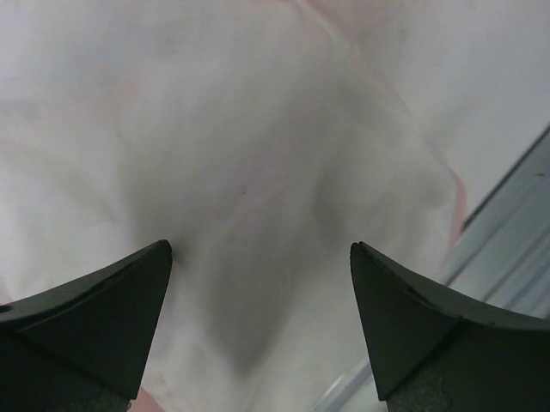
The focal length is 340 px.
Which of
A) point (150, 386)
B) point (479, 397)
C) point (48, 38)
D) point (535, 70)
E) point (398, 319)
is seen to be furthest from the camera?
point (150, 386)

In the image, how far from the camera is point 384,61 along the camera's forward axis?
6.05 inches

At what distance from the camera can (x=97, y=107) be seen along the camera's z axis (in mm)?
143

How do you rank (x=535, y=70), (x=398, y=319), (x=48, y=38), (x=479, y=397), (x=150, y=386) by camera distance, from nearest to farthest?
1. (x=479, y=397)
2. (x=398, y=319)
3. (x=48, y=38)
4. (x=535, y=70)
5. (x=150, y=386)

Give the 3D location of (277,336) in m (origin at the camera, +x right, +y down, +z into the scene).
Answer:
(0.002, 0.070, 0.187)

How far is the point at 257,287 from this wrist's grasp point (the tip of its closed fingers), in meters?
0.036

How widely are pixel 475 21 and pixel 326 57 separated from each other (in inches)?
2.86

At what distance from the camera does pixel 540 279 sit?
0.663ft

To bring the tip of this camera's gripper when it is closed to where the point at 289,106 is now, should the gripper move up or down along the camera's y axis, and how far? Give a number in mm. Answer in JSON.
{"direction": "up", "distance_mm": 64}

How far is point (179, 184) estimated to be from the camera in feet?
0.514

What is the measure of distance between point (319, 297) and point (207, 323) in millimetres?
61

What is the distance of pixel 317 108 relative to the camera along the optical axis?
15.6 centimetres

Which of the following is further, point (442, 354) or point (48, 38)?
point (48, 38)

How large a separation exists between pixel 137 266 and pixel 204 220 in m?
0.052

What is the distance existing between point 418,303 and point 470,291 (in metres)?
0.143

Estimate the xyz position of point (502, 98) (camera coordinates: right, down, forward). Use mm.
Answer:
(114, -56, 166)

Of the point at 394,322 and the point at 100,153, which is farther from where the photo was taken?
the point at 100,153

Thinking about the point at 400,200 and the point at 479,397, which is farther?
the point at 400,200

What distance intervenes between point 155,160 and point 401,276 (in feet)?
0.371

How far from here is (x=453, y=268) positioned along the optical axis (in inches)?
7.52

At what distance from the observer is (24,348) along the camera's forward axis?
0.063 meters

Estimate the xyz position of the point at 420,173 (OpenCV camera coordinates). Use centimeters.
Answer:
(7.5, -1.8, 17.2)

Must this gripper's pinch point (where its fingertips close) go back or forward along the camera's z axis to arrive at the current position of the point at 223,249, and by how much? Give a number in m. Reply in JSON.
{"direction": "forward", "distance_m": 0.019}

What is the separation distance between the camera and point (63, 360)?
0.075 metres

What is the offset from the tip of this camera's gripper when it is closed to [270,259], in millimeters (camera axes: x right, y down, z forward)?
(3, 8, 24)

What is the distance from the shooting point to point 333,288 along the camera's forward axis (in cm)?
18.4

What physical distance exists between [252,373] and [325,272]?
73mm
